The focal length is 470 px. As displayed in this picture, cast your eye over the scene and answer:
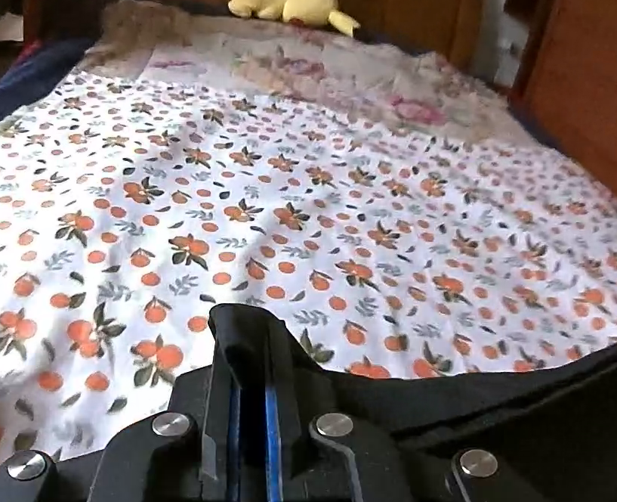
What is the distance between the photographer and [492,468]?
6.9 centimetres

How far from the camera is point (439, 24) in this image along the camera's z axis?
1643 millimetres

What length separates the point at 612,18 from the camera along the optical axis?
1.210 m

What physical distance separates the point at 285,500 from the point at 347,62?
1.420m

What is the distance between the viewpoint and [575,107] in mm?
1434

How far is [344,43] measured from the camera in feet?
4.689

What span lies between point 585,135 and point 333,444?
5.502 feet

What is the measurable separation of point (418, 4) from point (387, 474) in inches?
73.41

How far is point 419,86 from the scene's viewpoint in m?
1.350

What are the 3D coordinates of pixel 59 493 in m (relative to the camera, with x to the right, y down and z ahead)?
(-0.039, 0.041, 0.062)

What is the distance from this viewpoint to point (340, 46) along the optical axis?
1407 millimetres

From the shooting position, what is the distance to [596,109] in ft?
4.341

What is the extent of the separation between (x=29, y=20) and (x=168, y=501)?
126.4 centimetres

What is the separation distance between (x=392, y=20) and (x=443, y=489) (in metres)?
1.820

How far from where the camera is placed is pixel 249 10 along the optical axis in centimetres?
143.5

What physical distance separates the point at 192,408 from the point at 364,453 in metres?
0.034

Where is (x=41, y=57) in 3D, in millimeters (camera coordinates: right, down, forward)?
(-577, -419, 847)

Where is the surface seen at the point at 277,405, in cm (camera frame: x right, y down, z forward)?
(-0.5, 2.9, 8.5)
